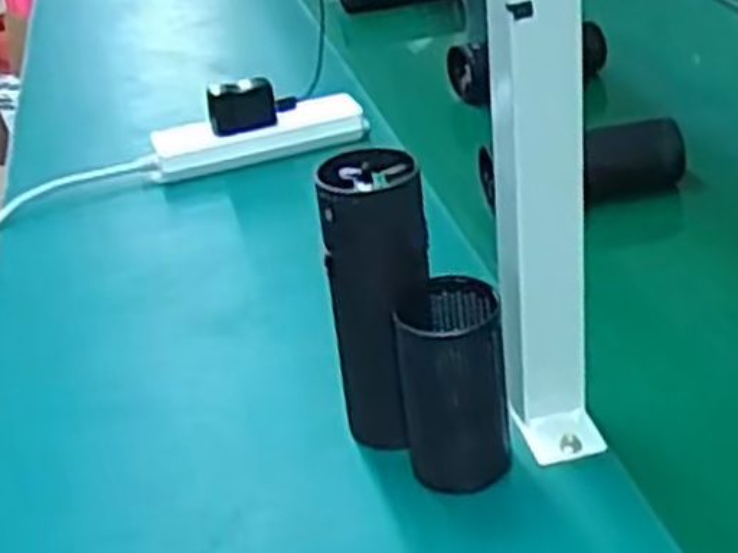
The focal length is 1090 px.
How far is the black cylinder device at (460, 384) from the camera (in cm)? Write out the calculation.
Edge pixels: (444, 276), (462, 495)
True size ~ 11.6 cm
Size in pixels = sqrt((462 - 444)**2 + (495 - 276)**2) = 220 px
Distance = focal length * true size / size in pixels = 1090 * 11.6 / 220 = 57.5 cm
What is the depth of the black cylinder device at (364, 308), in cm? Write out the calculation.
Edge pixels: (363, 148), (401, 449)
True size ~ 16.5 cm
Size in pixels = sqrt((401 - 363)**2 + (449 - 148)**2) = 303 px
Distance = focal length * true size / size in pixels = 1090 * 16.5 / 303 = 59.4 cm
